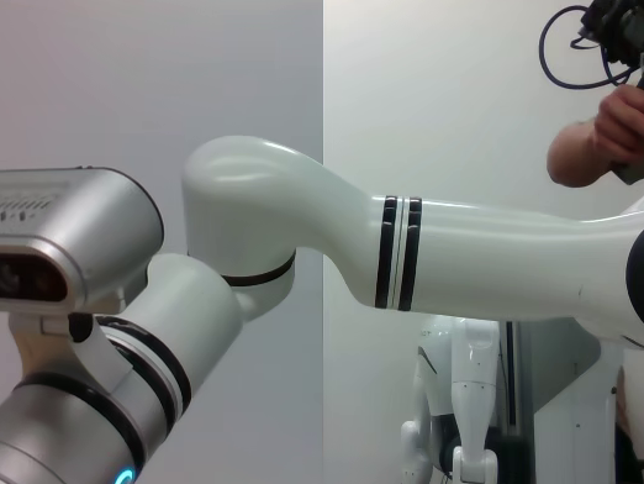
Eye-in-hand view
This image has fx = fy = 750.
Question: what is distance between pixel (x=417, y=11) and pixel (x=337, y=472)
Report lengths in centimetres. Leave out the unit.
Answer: 160.1

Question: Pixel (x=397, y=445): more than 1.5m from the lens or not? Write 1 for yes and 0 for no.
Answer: 1

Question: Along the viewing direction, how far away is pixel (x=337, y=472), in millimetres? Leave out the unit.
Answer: 2446

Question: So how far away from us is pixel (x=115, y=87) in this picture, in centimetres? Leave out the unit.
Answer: 74.1

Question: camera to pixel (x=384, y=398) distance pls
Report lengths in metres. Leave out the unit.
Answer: 2.481

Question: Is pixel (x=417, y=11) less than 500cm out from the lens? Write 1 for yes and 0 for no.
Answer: 1

